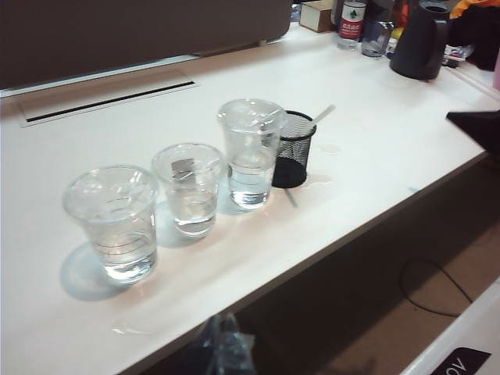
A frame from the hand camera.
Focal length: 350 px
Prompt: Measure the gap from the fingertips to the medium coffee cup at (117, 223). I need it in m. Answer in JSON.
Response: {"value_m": 0.292}

